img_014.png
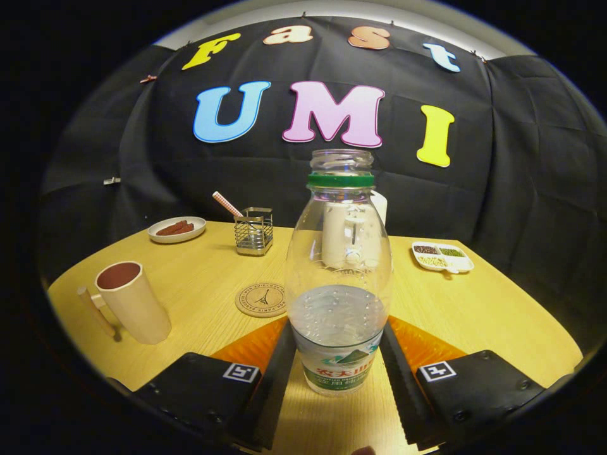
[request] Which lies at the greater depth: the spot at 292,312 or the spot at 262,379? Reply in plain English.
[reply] It would be the spot at 292,312.
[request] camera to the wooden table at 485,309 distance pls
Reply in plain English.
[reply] Depth: 0.228 m.
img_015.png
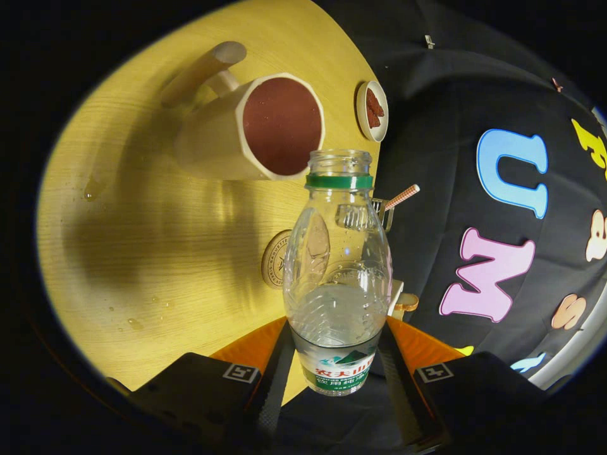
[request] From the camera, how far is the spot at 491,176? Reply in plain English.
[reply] The spot at 491,176 sits about 0.430 m away.
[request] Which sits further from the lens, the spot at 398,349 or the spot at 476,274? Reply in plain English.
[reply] The spot at 476,274, by depth.
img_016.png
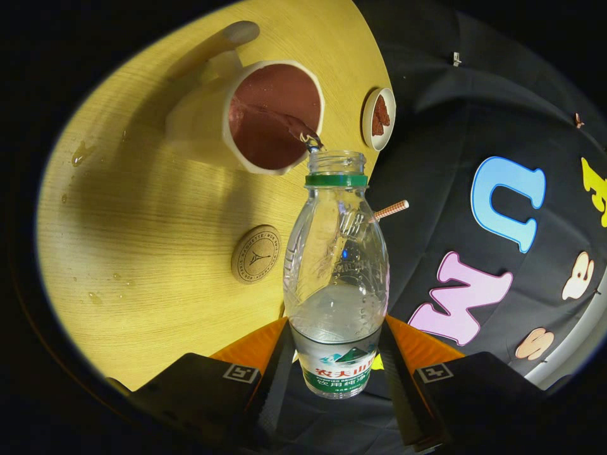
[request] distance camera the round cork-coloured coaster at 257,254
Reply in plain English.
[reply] Its depth is about 0.279 m.
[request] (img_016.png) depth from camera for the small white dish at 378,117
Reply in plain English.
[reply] That's 0.456 m.
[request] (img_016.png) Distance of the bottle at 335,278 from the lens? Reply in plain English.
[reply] Depth: 0.094 m.
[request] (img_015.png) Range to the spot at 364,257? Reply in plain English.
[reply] Maybe 0.091 m.
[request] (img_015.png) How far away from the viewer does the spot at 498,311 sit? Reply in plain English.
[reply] It's about 0.414 m away.
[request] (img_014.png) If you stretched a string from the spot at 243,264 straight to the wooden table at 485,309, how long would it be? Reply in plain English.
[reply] Roughly 0.483 m in a straight line.
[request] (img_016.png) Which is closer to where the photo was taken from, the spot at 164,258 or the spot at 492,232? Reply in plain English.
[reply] The spot at 164,258, it seems.
